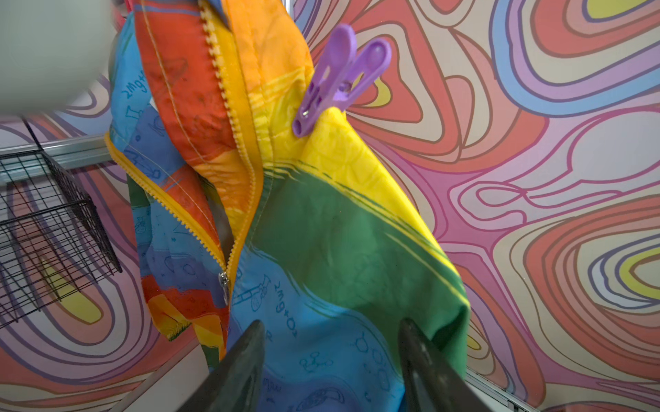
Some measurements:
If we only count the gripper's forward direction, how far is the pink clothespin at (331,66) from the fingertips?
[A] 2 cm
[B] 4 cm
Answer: B
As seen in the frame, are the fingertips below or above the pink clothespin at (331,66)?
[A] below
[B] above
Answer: A
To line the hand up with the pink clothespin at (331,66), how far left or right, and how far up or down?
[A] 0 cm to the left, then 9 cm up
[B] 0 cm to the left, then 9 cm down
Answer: A
